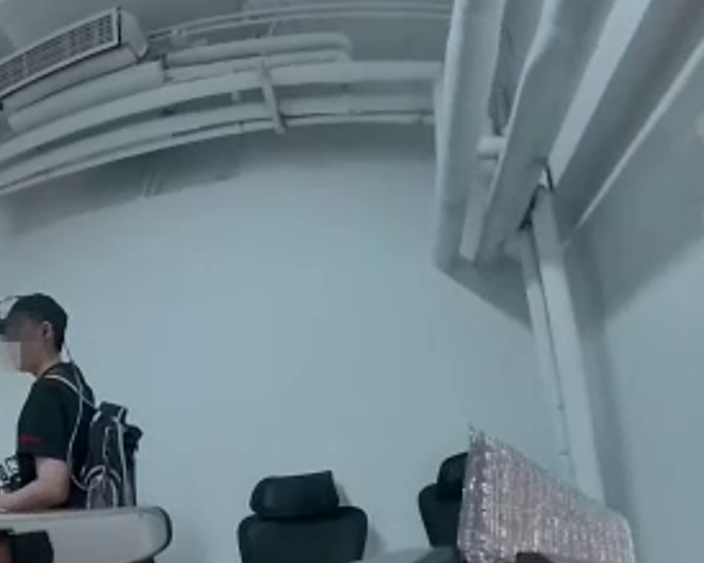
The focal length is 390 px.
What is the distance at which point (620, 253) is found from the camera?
1.06 metres

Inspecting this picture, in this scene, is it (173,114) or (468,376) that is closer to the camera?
(468,376)

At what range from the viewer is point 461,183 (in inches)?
50.60

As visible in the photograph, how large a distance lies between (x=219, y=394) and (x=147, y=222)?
111.6cm

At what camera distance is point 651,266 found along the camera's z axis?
890 mm

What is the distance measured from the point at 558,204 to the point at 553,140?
0.44 meters

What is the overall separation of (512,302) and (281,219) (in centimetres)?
123.1

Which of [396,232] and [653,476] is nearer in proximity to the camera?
[653,476]

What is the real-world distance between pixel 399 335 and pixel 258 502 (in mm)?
911

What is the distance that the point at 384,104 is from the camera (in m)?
1.90

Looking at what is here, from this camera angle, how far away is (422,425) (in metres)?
1.53

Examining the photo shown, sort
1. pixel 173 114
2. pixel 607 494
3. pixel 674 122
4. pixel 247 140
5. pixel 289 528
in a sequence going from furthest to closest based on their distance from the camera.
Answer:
pixel 247 140
pixel 173 114
pixel 289 528
pixel 607 494
pixel 674 122

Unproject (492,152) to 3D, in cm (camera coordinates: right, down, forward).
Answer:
(52.2, -52.7, 146.2)

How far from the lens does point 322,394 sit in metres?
1.66

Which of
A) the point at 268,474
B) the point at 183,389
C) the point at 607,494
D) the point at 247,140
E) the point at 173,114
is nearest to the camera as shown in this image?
the point at 607,494

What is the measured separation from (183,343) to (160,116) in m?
1.17

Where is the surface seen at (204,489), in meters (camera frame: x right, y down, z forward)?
(-0.686, 0.850, 1.575)

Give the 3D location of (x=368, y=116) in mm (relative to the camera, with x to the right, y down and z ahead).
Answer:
(53, -819, 1956)

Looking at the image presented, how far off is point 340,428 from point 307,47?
178.3 centimetres

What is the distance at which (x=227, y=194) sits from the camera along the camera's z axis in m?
2.22

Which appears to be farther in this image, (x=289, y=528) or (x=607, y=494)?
(x=289, y=528)

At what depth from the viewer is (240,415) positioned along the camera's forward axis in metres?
1.68

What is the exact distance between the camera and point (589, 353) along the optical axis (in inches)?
50.44
